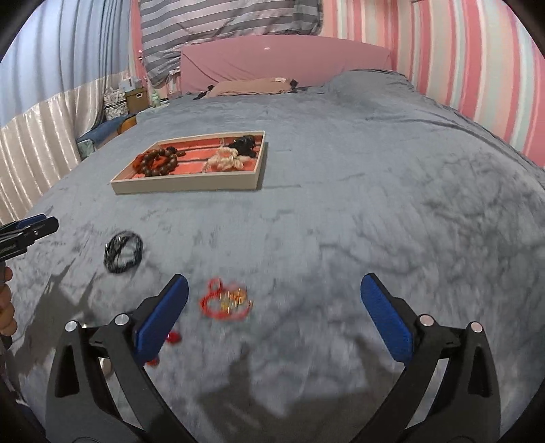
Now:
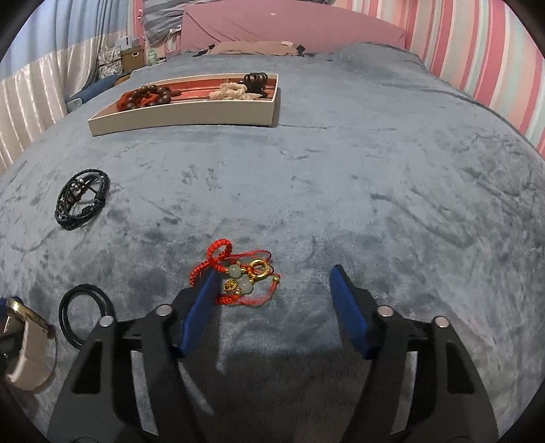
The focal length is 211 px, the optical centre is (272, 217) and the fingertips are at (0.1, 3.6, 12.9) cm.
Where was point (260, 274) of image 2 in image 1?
[240, 299]
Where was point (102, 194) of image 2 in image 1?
[139, 251]
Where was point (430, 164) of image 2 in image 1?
[387, 205]
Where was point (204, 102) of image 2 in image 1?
[204, 173]
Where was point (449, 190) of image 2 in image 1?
[401, 227]
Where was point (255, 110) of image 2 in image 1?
[243, 180]
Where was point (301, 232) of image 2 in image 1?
[267, 275]
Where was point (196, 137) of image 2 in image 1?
[200, 204]
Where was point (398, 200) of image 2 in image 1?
[343, 246]
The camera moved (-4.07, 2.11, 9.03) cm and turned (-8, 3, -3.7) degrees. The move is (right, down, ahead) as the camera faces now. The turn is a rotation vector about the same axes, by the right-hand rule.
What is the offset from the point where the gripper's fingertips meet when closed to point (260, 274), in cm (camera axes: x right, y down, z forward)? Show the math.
Same point in image 1: (240, 299)
Lens distortion: too large to triangulate
Depth ≈ 12.1 cm
Right of the camera = (x - centre x) × depth / focal length = (260 - 272) × 12.1 / 211 = -0.7 cm
Down from the camera = (y - centre y) × depth / focal length = (274 - 217) × 12.1 / 211 = 3.3 cm
From the fingertips = (right, down, depth) - fingertips = (-0.7, 3.3, 12.1) - (0.1, 3.6, 12.9) = (-0.8, -0.3, -0.8) cm
Between the fingers? yes
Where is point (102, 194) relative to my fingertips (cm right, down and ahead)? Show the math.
Same point in image 1: (139, 251)
Lens distortion: too large to triangulate
Depth ≈ 14.2 cm
Right of the camera ≈ -15.3 cm
Down from the camera ≈ -2.0 cm
From the fingertips = (right, down, depth) - fingertips = (-15.3, -2.0, 14.2) - (0.1, 3.6, 12.9) = (-15.4, -5.6, 1.3) cm
Between the fingers? no
